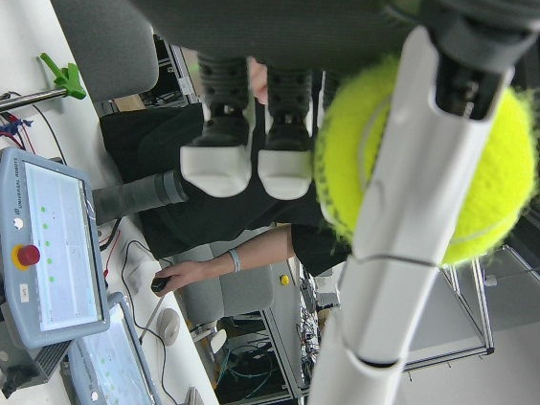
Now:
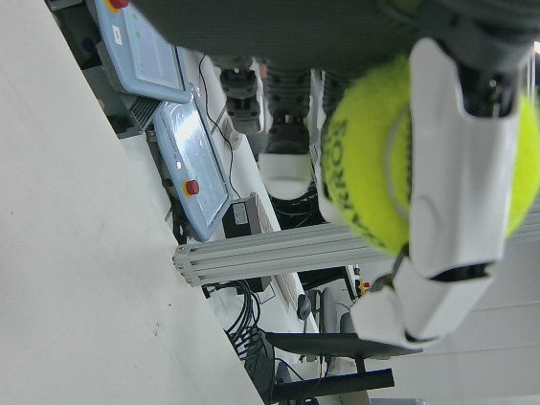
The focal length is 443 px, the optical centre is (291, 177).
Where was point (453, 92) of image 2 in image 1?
moved
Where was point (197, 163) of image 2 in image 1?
[120, 383]
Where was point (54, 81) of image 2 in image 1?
out of view
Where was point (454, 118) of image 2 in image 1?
moved
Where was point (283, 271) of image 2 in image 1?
out of view
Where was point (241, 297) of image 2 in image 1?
out of view
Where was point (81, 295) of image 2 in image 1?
out of view
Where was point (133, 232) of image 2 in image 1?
out of view
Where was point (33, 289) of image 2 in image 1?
out of view
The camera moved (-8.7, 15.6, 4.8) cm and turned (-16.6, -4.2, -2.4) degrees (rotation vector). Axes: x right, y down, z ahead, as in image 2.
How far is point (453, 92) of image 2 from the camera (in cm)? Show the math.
In image 1: it moved, so can't triangulate
Depth by eye ≈ 7.5 cm
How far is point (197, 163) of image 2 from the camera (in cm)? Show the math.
In image 1: (120, 383)
Lens distortion: small
Corrected for the turn = (120, 383) rotated by (16.6, 4.2, 2.4) degrees = (164, 233)
Disparity in y = 233 - 163 = 70 px
Pixels from centre = 233 - 177 = 56 px
Depth = (focal length × move down - pixels from centre × move ahead) / disparity = (443 × 15.6 - 56 × 4.8) / 70 = (6910.8 - 268.8) / 70 = 6642 / 70 = 94.9 cm
